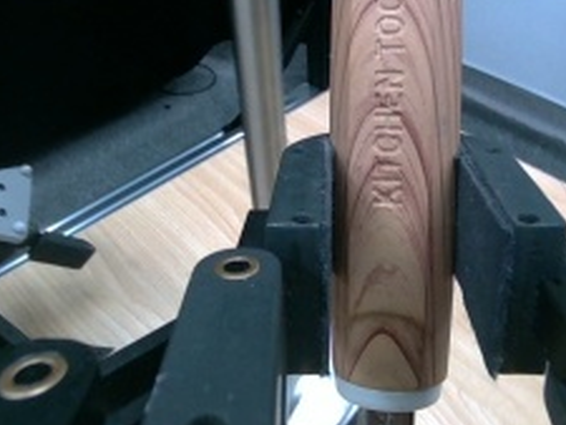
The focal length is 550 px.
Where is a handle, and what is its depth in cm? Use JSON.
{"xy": [393, 71], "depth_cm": 9.2}
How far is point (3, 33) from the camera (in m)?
1.190
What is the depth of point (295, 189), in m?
0.084
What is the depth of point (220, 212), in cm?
48.4
